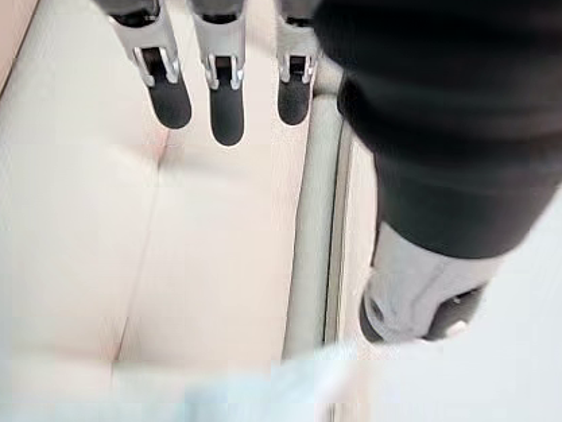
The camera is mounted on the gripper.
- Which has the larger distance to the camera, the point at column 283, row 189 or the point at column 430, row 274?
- The point at column 283, row 189
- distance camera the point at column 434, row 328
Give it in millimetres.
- 85mm
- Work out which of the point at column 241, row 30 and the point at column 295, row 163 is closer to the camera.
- The point at column 241, row 30
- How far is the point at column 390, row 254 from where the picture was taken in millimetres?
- 78mm
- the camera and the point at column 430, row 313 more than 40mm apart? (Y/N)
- Y
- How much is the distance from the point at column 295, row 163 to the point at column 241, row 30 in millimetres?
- 409mm
